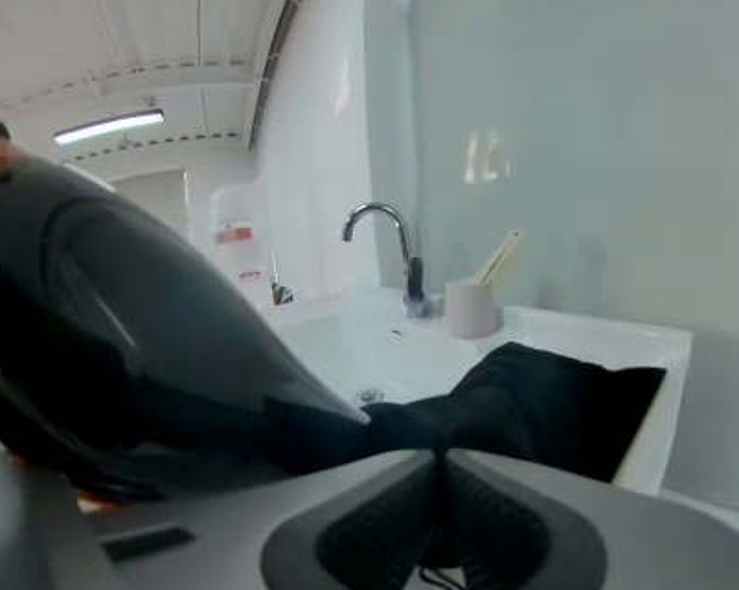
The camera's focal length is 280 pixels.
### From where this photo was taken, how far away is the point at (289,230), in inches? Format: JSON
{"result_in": 80.1}

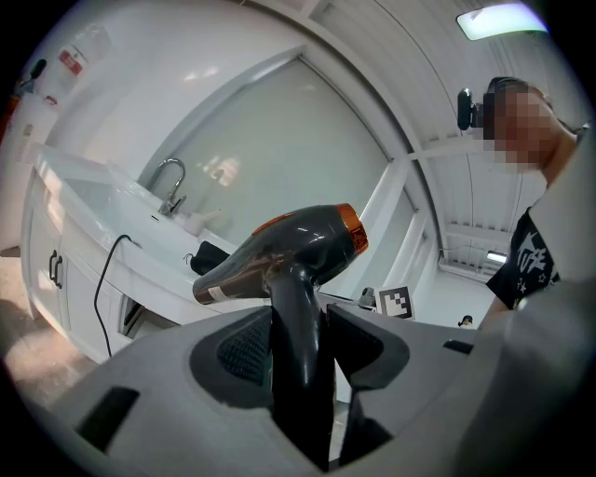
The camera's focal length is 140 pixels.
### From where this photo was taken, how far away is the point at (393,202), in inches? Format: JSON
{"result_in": 54.6}

